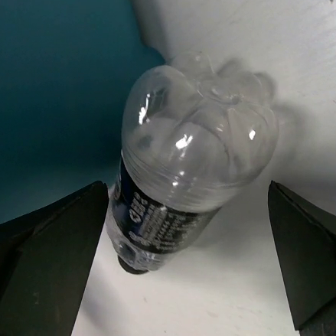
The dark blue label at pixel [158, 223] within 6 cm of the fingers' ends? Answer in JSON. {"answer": true}
